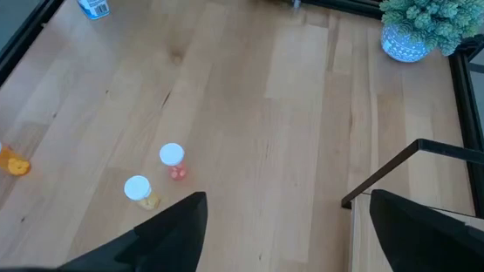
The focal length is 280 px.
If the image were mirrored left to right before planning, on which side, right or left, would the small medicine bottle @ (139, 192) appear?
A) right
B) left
A
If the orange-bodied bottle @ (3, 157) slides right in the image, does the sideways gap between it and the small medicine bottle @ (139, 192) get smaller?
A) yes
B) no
A
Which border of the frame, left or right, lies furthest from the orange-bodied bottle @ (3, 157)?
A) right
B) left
A
